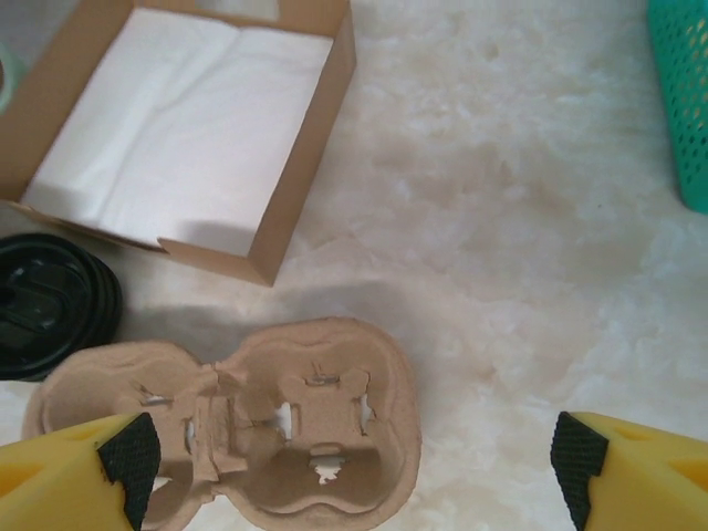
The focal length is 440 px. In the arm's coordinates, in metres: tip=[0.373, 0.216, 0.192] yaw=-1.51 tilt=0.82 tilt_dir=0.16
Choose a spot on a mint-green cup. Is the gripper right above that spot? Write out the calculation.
Mint-green cup: at (18, 72)
Where the gripper would land: (383, 436)
Gap right in the picture ~ -0.250 m
Gap up in the picture ~ 0.242 m
Picture right, in the arm's axes = (cos(yaw), sin(yaw)) = (cos(-1.51), sin(-1.51)) = (0.061, -0.998)
Picture up, in the arm's axes = (-sin(yaw), cos(yaw)) = (0.998, 0.061)
Move = gap right * picture right + gap up * picture up = -0.250 * (0.061, -0.998) + 0.242 * (0.998, 0.061) = (0.226, 0.264) m
Target = tip + move = (0.373, 0.216) + (0.226, 0.264) = (0.599, 0.480) m
Distance to move = sqrt(0.226**2 + 0.264**2) = 0.348 m
Lined up (within 0.02 m)? 0.348 >= 0.02, so no
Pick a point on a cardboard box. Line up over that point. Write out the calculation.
Cardboard box: at (45, 100)
Where the gripper would land: (383, 436)
Gap right in the picture ~ -0.245 m
Gap up in the picture ~ 0.235 m
Picture right, in the arm's axes = (cos(yaw), sin(yaw)) = (cos(-1.51), sin(-1.51)) = (0.061, -0.998)
Picture up, in the arm's axes = (-sin(yaw), cos(yaw)) = (0.998, 0.061)
Move = gap right * picture right + gap up * picture up = -0.245 * (0.061, -0.998) + 0.235 * (0.998, 0.061) = (0.220, 0.259) m
Target = tip + move = (0.373, 0.216) + (0.220, 0.259) = (0.593, 0.475) m
Distance to move = sqrt(0.220**2 + 0.259**2) = 0.340 m
Lined up before moving (within 0.02 m)? 0.340 >= 0.02, so no
